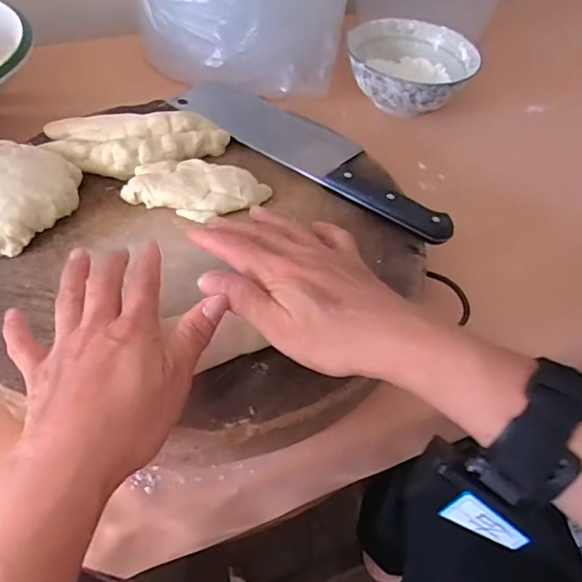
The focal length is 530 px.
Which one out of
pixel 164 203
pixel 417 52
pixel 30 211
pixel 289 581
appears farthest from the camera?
pixel 289 581

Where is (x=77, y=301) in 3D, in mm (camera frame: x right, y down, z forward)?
(-121, 6, 302)

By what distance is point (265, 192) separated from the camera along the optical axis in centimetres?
44.0

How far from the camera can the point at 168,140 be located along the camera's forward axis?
1.472 ft

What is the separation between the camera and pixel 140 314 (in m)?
0.28

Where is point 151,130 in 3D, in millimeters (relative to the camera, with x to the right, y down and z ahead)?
(-118, -136, 451)

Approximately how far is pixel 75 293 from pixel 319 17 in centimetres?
44.3

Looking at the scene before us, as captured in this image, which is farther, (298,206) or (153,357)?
(298,206)

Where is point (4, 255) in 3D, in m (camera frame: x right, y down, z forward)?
(-0.205, -0.025, 0.380)

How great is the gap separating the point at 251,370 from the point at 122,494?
4.17 inches

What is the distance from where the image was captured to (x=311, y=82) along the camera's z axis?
1.995 ft

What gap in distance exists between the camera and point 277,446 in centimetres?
33.0

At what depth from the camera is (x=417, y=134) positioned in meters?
0.59

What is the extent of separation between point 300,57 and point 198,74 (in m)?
0.12

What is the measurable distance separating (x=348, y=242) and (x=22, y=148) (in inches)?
10.56

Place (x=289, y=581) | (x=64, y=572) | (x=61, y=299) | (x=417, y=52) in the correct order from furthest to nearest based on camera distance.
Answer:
1. (x=289, y=581)
2. (x=417, y=52)
3. (x=61, y=299)
4. (x=64, y=572)

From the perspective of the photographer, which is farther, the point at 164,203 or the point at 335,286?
the point at 164,203

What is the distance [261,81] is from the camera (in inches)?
22.65

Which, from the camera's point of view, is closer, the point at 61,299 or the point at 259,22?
the point at 61,299

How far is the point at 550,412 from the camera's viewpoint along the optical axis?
9.52 inches

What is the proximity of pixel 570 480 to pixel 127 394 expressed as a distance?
0.679 ft

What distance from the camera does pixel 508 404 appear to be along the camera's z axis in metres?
0.25

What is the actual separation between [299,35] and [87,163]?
286 millimetres
